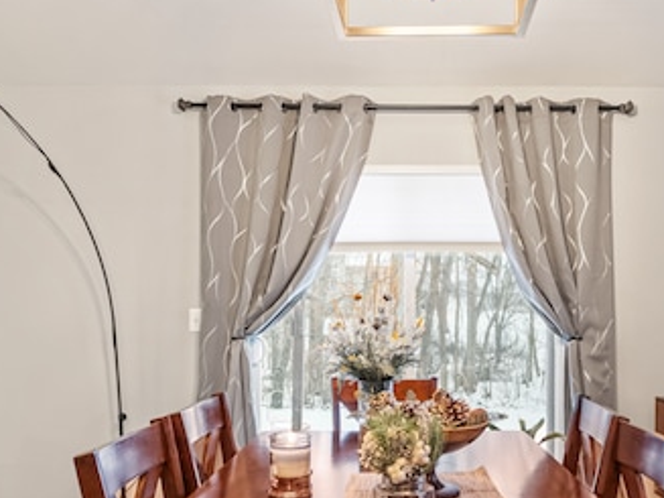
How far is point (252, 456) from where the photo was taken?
2087 mm

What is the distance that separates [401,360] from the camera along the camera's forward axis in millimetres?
1997

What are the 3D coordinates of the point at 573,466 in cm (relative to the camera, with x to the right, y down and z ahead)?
(74, 67, 207)

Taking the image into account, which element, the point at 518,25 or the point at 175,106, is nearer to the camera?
the point at 518,25

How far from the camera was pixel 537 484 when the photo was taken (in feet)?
5.43

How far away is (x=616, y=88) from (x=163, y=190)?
8.16 feet

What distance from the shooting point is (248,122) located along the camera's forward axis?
3847 mm

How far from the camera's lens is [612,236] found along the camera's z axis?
144 inches

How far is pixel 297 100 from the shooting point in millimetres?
3867

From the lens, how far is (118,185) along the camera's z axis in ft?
13.0

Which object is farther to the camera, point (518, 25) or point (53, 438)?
point (53, 438)

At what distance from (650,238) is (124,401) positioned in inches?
117

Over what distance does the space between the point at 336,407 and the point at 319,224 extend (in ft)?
4.28

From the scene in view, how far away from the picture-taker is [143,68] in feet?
12.7

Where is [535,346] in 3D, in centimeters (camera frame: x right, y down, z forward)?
(114, 55, 385)

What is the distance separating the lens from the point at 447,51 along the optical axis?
359cm

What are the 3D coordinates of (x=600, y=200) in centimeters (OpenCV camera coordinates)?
(141, -25, 364)

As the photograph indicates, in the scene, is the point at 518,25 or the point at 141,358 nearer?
the point at 518,25

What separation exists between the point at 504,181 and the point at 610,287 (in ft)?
2.57

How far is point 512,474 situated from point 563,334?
194 cm

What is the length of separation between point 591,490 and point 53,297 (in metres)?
3.13
